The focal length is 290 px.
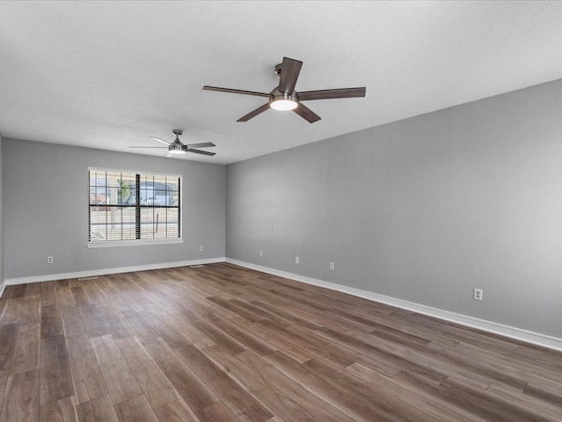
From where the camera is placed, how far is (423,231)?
379 centimetres

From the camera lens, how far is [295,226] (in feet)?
18.8

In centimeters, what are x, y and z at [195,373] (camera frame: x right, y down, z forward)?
(-68, 128, 232)

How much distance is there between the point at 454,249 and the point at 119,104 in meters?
4.37

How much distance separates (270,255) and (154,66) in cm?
443

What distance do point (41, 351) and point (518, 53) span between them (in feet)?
15.9

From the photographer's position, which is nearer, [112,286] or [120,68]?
[120,68]

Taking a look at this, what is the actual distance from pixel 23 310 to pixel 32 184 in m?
2.60

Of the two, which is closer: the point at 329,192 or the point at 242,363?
the point at 242,363

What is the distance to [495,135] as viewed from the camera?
317 centimetres

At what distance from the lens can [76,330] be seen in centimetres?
319

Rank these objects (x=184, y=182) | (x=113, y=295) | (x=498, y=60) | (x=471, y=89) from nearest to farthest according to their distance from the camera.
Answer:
(x=498, y=60) → (x=471, y=89) → (x=113, y=295) → (x=184, y=182)

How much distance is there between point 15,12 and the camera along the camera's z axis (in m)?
1.91

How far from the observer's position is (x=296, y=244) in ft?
18.7

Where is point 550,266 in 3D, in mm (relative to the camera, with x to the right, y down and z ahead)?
(2645, 542, 2820)

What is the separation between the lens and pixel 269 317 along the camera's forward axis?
3.58 meters

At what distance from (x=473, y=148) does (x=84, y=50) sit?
3.95 metres

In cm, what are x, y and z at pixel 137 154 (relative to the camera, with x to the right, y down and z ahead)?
(-311, -123, 641)

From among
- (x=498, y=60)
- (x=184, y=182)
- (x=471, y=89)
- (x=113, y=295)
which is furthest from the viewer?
(x=184, y=182)

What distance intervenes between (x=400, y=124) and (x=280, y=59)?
232cm

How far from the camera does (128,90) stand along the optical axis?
3.11 meters

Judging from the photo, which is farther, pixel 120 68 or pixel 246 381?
pixel 120 68

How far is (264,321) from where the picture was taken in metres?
3.44
